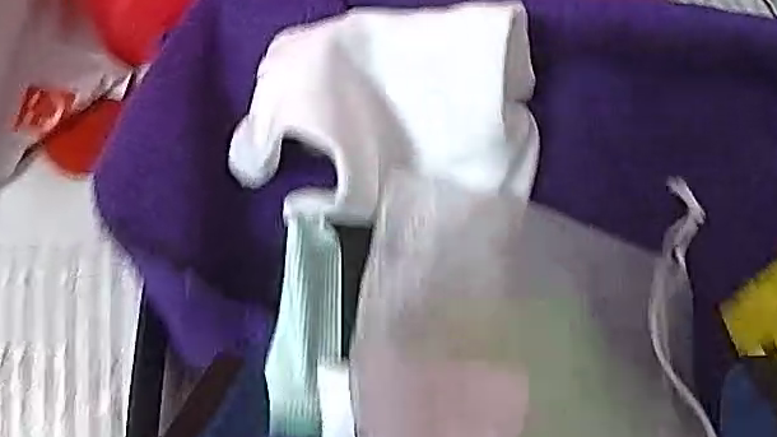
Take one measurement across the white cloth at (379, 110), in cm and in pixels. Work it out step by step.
True size ~ 4.7 cm
Edges: (372, 10), (385, 178)
Apparent size = sqrt((385 - 372)**2 + (178 - 10)**2) = 169 px
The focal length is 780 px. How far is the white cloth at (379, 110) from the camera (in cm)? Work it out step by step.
Distance from the camera = focal length * true size / apparent size = 780 * 4.7 / 169 = 21.7 cm
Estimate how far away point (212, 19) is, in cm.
23.9
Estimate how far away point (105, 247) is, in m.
0.234
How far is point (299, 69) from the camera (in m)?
0.198
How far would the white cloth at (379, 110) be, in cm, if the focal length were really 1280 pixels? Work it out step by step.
Distance from the camera = focal length * true size / apparent size = 1280 * 4.7 / 169 = 35.6 cm
